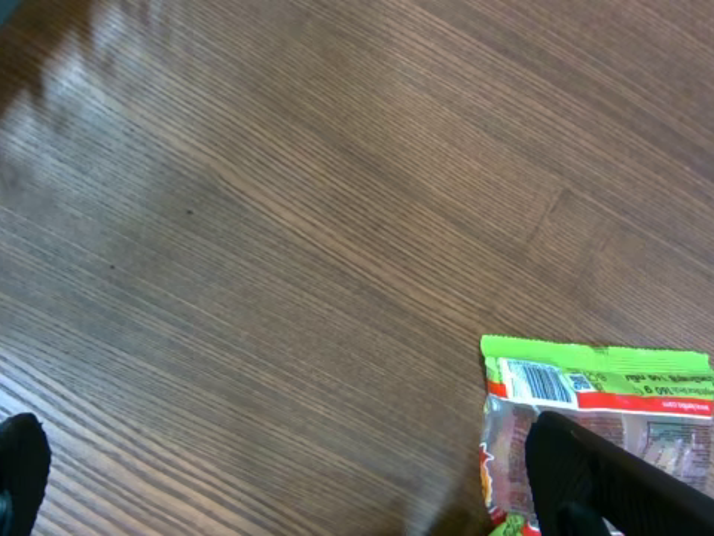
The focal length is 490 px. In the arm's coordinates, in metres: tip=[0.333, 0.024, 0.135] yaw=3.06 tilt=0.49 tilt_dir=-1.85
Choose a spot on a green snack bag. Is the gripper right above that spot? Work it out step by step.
Green snack bag: pixel (634, 392)
Going straight down, the gripper lands at: (257, 343)
Offset right in the image ≈ 0.208 m
Offset up in the image ≈ -0.028 m
Image right, in the arm's axes = (cos(yaw), sin(yaw)) = (cos(3.06), sin(3.06)) = (-0.997, 0.082)
Image up, in the arm's axes = (-sin(yaw), cos(yaw)) = (-0.082, -0.997)
Move = offset right · image right + offset up · image up = 0.208 · (-0.997, 0.082) + (-0.028) · (-0.082, -0.997) = (-0.205, 0.045) m
Goal = tip + move = (0.333, 0.024) + (-0.205, 0.045) = (0.128, 0.069) m
Distance to move = √((-0.205)² + 0.045²) = 0.210 m
Lined up (within 0.02 m)? 0.210 ≥ 0.02, so no
